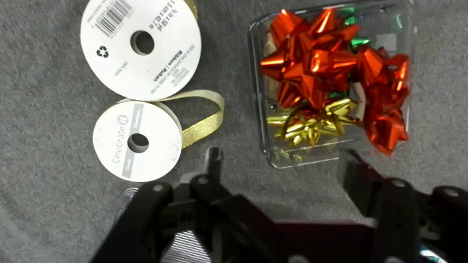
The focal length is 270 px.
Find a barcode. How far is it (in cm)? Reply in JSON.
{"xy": [113, 16], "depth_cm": 21.8}
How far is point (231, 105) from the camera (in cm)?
27.3
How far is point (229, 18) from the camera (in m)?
0.247
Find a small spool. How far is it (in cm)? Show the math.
Location: (157, 146)
Edge pixels: (92, 136), (181, 146)
Apparent size = √((181 - 92)² + (146 - 136)²) = 90 px
True size ≈ 8.3 cm
Distance = focal length × true size / apparent size = 270 × 8.3 / 90 = 24.9 cm
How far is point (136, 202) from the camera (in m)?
0.103
